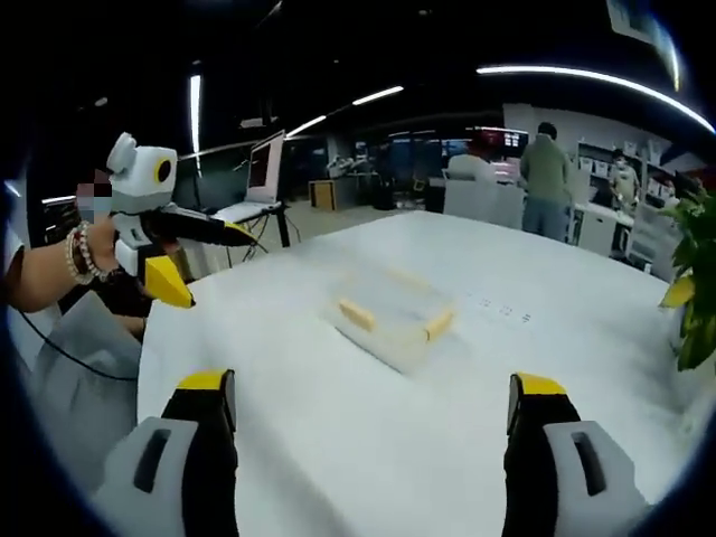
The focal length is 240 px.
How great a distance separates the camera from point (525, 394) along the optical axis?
71 millimetres

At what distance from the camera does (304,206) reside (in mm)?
6234

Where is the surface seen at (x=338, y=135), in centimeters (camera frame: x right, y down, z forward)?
(-80.8, -384.1, 583.2)

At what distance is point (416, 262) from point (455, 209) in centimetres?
90.1

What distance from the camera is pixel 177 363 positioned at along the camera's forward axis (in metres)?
0.29

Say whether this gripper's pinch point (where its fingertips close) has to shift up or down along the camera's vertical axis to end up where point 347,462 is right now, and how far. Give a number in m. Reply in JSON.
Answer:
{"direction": "down", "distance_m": 0.131}

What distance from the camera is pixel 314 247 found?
742 millimetres

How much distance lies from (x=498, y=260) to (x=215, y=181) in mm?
6249

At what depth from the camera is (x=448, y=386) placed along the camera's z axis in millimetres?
253

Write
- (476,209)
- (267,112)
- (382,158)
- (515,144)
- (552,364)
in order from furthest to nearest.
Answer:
(382,158) > (515,144) > (476,209) > (267,112) > (552,364)

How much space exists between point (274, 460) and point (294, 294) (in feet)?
1.15

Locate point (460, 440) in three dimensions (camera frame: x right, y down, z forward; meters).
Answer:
(0.096, 0.173, 0.185)

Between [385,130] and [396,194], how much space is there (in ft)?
5.68

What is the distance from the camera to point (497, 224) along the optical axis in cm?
116.1

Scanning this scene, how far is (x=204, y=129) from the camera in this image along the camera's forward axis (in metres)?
3.91

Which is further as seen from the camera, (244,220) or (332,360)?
(244,220)

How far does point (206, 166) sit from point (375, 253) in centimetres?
617.4

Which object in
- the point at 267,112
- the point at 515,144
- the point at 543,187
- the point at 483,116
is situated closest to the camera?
the point at 267,112

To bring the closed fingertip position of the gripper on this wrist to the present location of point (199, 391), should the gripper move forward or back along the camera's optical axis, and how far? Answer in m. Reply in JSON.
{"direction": "back", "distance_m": 0.058}

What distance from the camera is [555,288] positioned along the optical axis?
16.21 inches

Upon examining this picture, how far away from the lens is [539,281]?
1.469ft

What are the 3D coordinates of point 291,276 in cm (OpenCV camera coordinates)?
(-18.6, 1.1, 56.3)

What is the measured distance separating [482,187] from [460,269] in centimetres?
91.6

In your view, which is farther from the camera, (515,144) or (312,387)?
(515,144)

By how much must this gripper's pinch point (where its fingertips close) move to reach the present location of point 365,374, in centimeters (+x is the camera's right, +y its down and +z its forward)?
(-1.4, 7.6, 15.8)

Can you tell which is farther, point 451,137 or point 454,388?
point 451,137

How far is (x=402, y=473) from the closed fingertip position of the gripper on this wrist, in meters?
0.14
